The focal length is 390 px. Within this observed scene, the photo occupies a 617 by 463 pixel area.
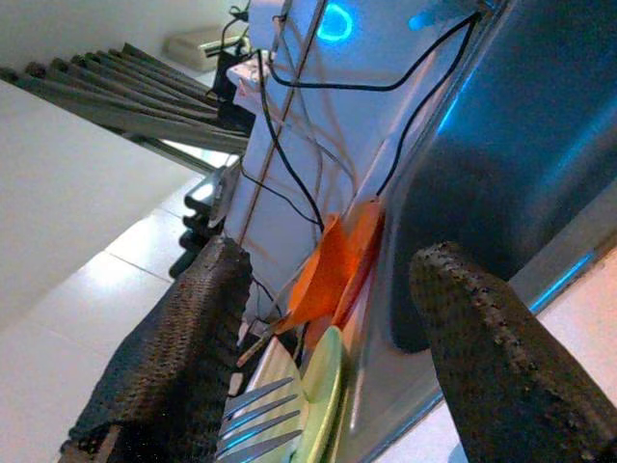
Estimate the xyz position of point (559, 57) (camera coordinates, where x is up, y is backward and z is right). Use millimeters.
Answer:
(171, -388, 255)

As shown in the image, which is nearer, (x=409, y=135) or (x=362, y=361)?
(x=362, y=361)

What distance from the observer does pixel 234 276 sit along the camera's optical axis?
85 mm

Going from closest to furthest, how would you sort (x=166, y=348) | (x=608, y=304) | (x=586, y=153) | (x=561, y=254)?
(x=166, y=348), (x=608, y=304), (x=561, y=254), (x=586, y=153)

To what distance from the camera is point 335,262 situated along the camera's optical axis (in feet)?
1.658

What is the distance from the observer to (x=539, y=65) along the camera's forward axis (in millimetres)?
397

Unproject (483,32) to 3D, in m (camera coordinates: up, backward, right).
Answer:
(0.213, -0.419, 0.192)

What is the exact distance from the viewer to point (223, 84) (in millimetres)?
645

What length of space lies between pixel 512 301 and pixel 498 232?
16.83 inches

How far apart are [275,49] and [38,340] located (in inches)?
33.21

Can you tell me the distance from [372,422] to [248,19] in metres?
0.510

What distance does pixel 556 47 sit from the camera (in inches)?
15.15

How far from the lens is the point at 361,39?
52.3 cm

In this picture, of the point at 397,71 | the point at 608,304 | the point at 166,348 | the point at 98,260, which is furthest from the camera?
the point at 98,260

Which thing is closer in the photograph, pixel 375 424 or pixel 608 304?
pixel 608 304

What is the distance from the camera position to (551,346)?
64mm

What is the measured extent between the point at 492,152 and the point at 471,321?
434 millimetres

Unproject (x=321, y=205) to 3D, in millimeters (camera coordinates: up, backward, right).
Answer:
(36, -674, 23)

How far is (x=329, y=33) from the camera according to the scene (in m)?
0.530

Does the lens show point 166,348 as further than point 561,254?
No

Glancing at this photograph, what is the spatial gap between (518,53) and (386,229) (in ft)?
0.765

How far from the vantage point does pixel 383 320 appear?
33.1 cm

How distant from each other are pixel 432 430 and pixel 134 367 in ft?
0.516
